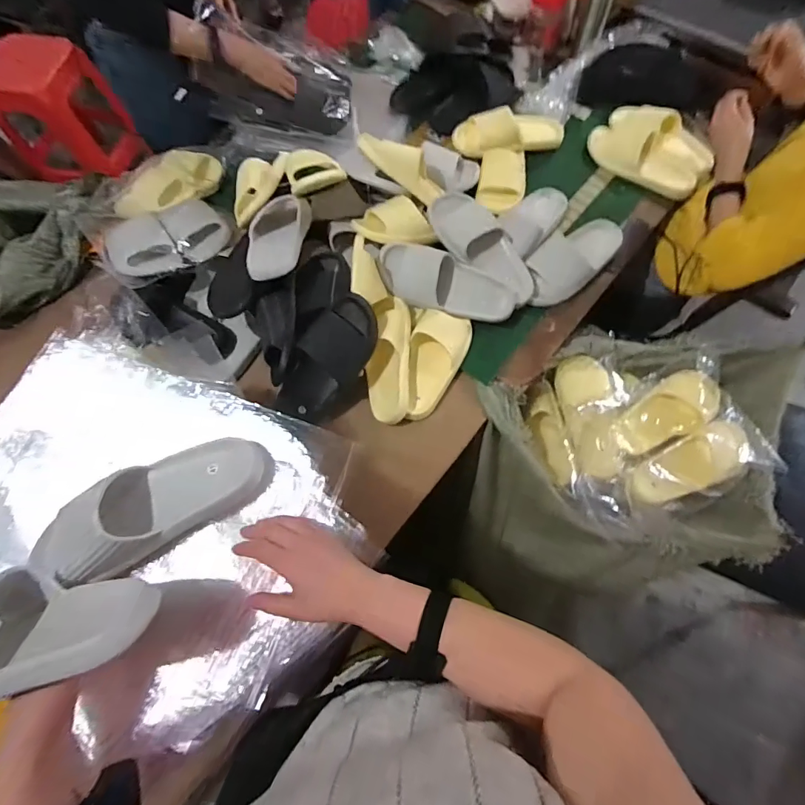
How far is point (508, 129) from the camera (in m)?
1.025
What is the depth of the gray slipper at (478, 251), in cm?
89.8
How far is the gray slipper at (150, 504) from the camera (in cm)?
49.7
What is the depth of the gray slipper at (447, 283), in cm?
86.0
